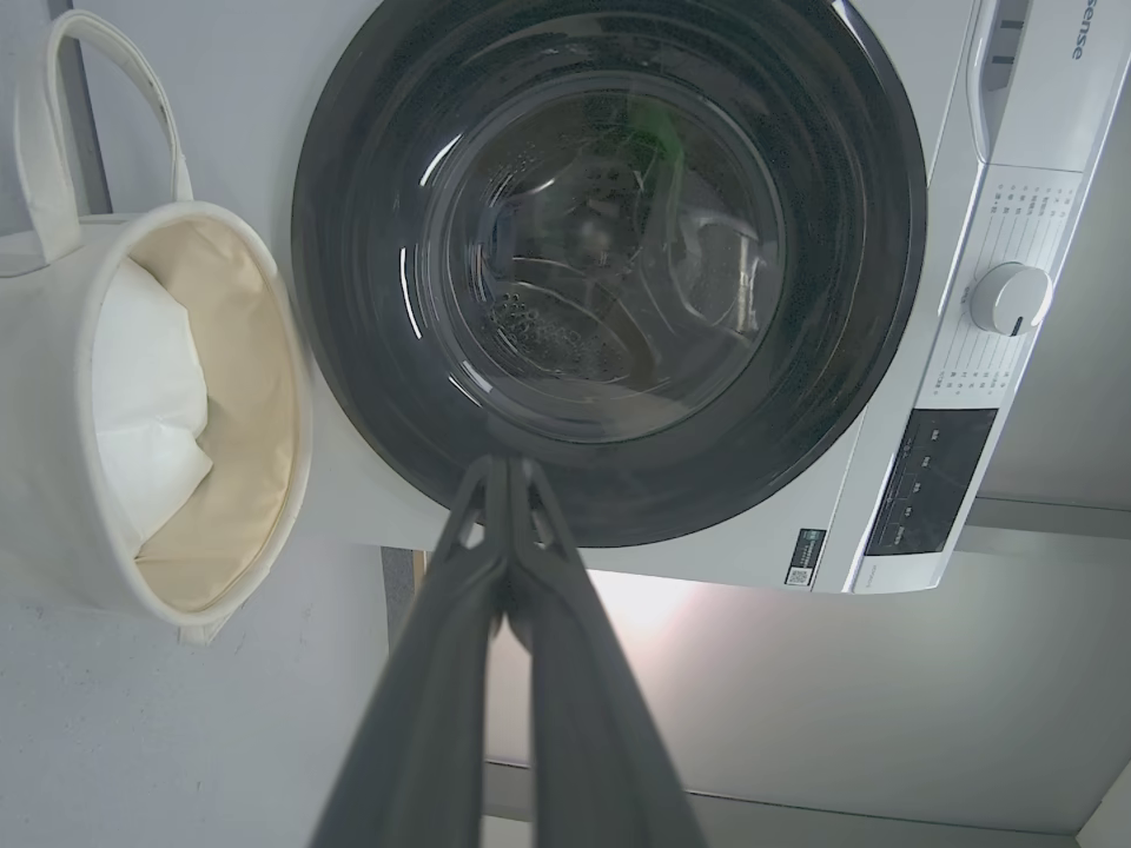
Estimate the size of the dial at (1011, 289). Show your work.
Real size ≈ 5.1 cm
Edge pixels: (1000, 333), (1019, 264)
Apparent size = √((1019 - 1000)² + (333 - 264)²) = 72 px
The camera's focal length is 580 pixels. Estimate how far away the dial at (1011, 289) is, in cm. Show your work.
Distance from the camera = focal length × real size / apparent size = 580 × 5.1 / 72 = 41.1 cm
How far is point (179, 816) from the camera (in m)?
0.793
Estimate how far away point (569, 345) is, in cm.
53.0
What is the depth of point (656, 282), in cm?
49.6
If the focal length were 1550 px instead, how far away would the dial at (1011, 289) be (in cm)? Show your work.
Distance from the camera = focal length × real size / apparent size = 1550 × 5.1 / 72 = 109.8 cm
